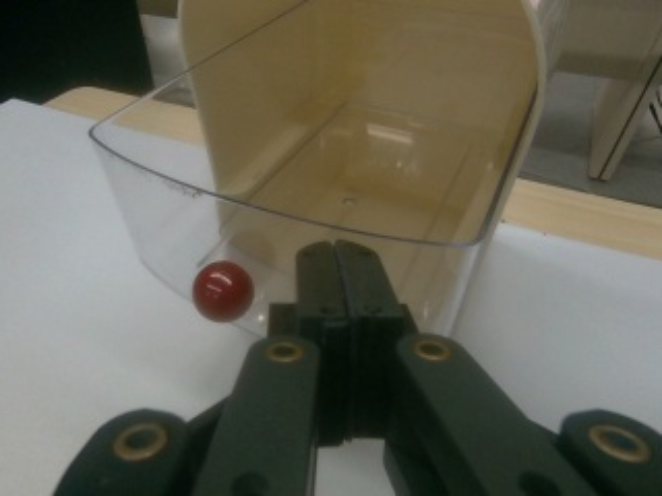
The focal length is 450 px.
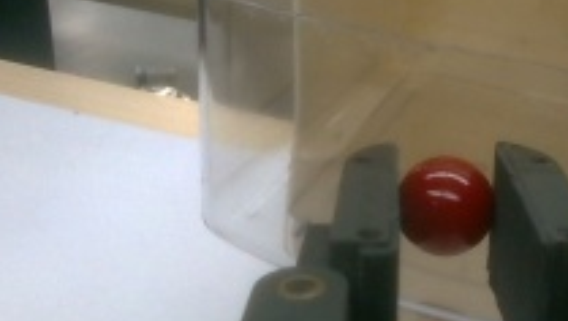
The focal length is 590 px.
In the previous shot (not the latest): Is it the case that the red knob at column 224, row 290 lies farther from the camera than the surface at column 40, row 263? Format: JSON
{"value": false}
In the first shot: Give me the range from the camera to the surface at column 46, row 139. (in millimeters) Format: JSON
{"value_mm": 443}
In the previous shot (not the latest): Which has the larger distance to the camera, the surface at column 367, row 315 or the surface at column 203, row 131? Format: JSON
{"value": "surface at column 203, row 131"}
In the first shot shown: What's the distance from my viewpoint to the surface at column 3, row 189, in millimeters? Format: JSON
{"value_mm": 383}
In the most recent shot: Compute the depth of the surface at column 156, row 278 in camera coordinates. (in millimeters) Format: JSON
{"value_mm": 309}
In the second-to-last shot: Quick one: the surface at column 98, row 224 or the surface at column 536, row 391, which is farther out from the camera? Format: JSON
{"value": "surface at column 98, row 224"}
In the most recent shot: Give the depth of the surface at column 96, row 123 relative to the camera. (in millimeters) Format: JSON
{"value_mm": 448}
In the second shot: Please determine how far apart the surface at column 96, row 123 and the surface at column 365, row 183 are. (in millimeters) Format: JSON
{"value_mm": 387}
